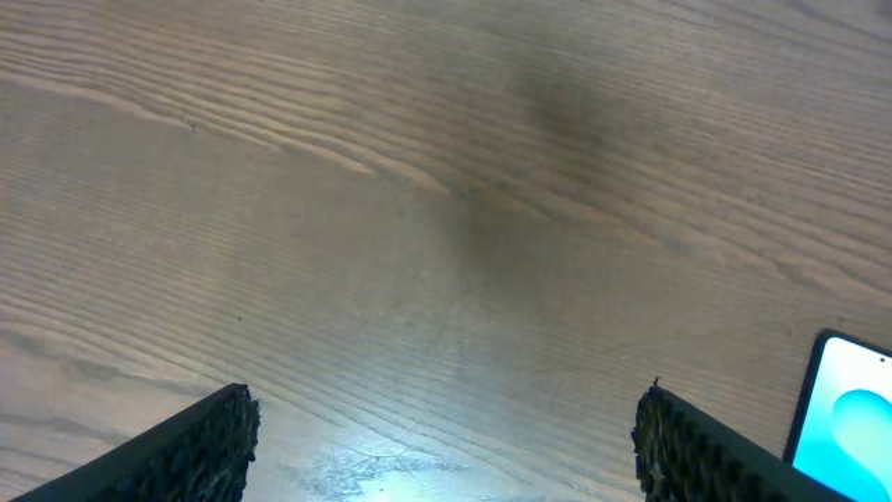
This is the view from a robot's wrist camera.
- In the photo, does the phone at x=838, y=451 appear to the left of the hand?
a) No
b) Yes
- a)
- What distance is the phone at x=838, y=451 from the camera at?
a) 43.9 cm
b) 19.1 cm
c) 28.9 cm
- c)
